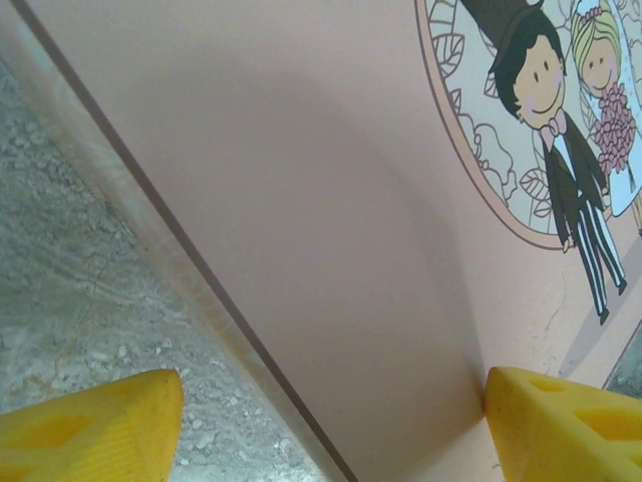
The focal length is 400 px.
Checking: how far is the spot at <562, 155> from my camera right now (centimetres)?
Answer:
10.3 cm
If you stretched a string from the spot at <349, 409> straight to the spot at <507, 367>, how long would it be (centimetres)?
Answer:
3.9 cm
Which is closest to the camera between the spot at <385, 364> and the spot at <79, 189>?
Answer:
the spot at <385, 364>
